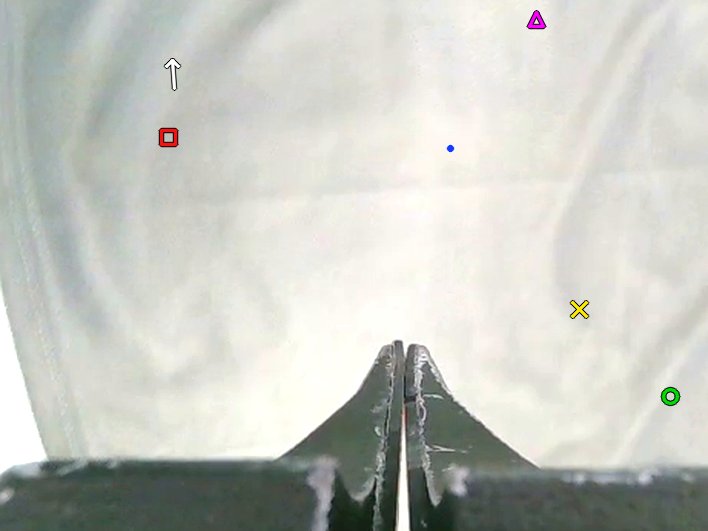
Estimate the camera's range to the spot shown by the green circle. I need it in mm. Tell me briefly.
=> Around 288 mm.
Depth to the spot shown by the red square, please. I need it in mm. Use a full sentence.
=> The camera is 225 mm from the spot shown by the red square.
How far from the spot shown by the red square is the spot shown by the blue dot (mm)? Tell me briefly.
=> My estimate is 107 mm.
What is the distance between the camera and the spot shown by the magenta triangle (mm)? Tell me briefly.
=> Roughly 232 mm.
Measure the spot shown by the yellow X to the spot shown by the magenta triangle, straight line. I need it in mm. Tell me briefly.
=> They're about 127 mm apart.
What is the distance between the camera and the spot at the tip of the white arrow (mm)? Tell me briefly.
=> Looks like 218 mm.
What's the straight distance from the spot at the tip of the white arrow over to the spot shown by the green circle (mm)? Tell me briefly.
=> Estimated: 274 mm.
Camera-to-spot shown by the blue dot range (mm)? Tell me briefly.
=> Somewhere near 240 mm.
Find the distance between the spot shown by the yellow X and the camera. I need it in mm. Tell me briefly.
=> Somewhere near 267 mm.
